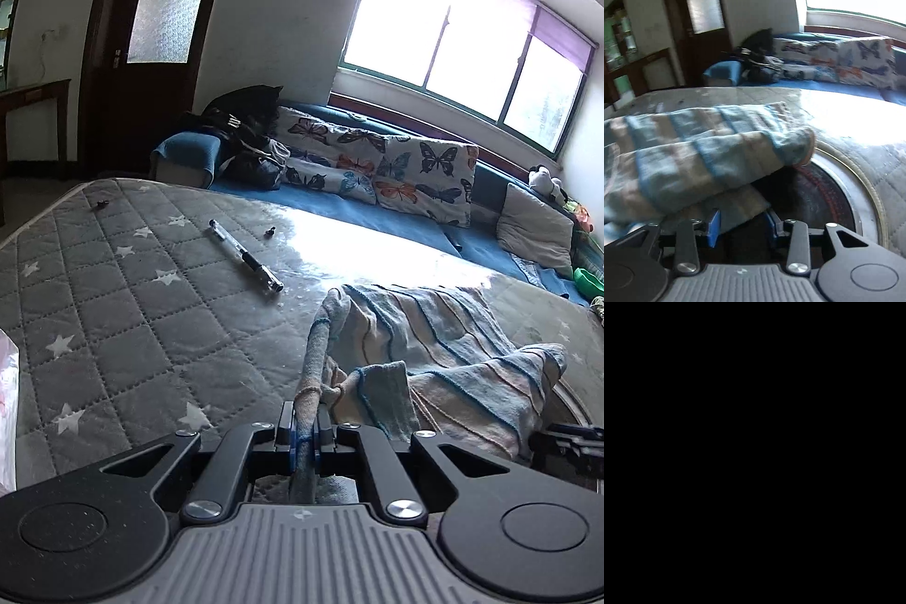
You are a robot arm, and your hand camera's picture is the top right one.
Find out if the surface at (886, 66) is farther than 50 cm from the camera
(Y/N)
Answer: Y.
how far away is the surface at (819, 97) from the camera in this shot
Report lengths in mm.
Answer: 388 mm.
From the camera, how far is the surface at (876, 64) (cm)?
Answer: 126.8 cm.
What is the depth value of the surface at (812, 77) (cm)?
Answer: 141.4 cm.
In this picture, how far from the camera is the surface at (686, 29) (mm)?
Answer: 2140 mm.
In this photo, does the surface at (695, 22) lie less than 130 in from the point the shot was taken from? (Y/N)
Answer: Y.
